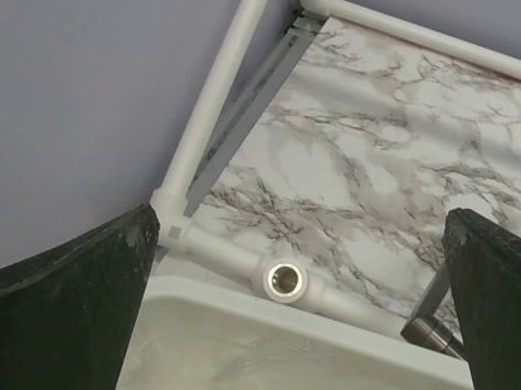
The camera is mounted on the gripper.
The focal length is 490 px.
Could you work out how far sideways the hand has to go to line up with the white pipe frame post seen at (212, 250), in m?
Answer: 0.096 m left
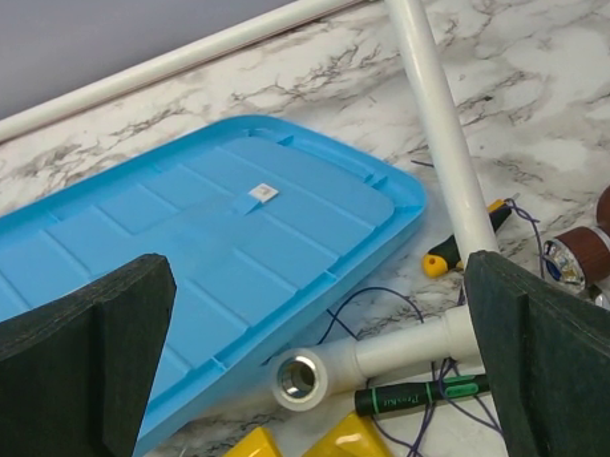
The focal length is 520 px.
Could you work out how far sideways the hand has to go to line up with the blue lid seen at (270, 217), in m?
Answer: 0.045 m left
